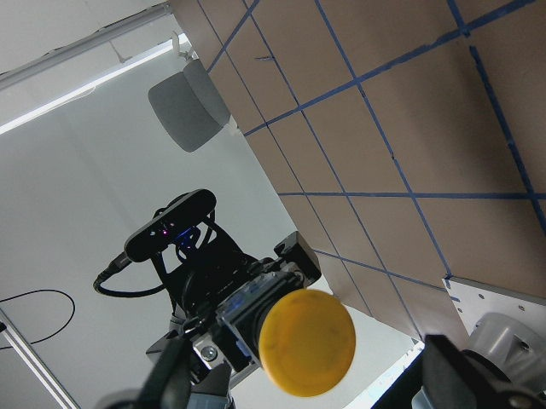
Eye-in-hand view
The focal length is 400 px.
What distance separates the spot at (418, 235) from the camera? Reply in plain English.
32.2 in, roughly.
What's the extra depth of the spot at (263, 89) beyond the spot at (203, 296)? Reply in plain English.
It's 28.7 in farther away.
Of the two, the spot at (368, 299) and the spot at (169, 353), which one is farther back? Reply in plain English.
I think the spot at (368, 299).
